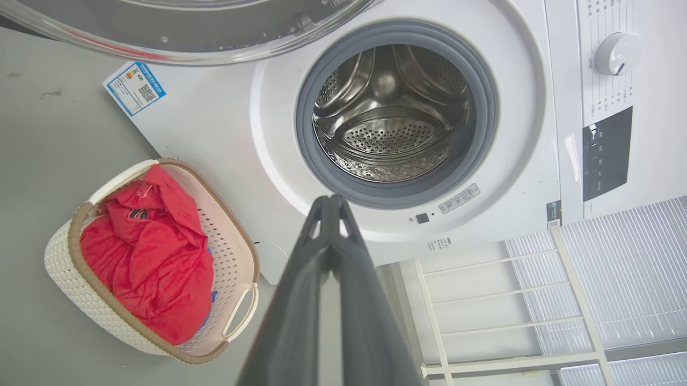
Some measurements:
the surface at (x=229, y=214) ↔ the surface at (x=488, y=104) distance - 50.0 centimeters
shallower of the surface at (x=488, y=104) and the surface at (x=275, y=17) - The surface at (x=275, y=17)
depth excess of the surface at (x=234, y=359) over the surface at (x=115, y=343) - 18.4 centimeters
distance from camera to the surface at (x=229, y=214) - 51.8 centimeters
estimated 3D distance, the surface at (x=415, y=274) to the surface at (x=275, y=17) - 207.5 centimeters
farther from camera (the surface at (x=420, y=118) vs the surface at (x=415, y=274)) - The surface at (x=415, y=274)
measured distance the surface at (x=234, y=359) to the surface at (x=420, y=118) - 80.5 centimeters
